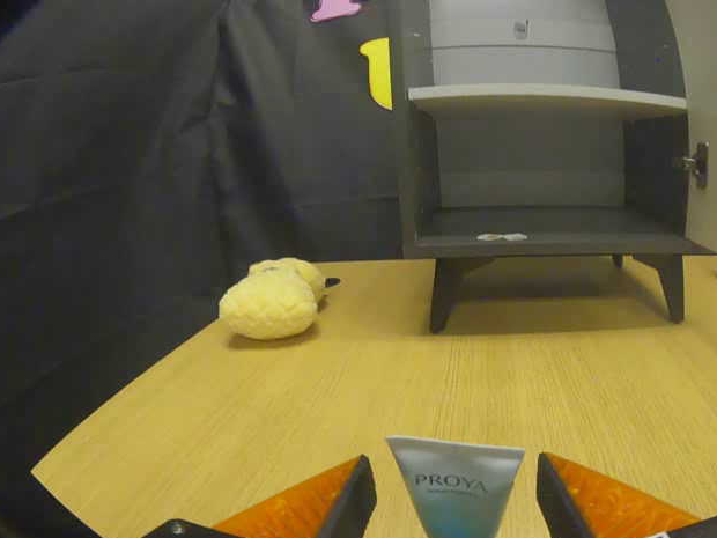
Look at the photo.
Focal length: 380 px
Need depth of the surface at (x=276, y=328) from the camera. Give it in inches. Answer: 20
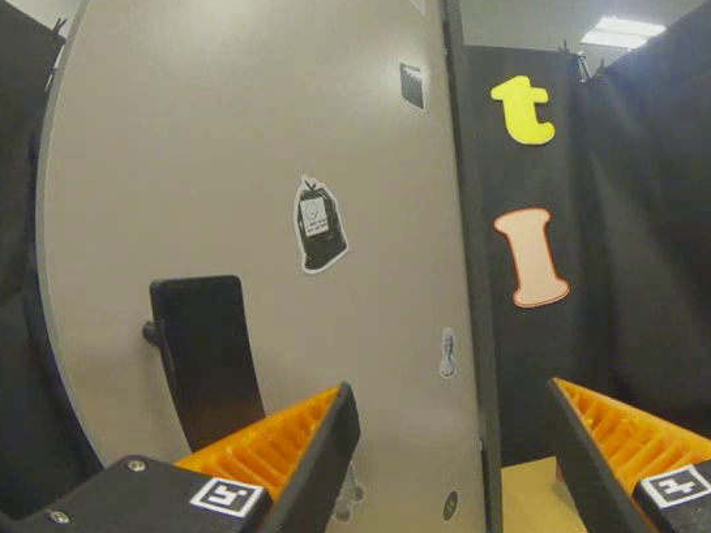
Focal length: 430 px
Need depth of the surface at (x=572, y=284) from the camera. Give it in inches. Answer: 44
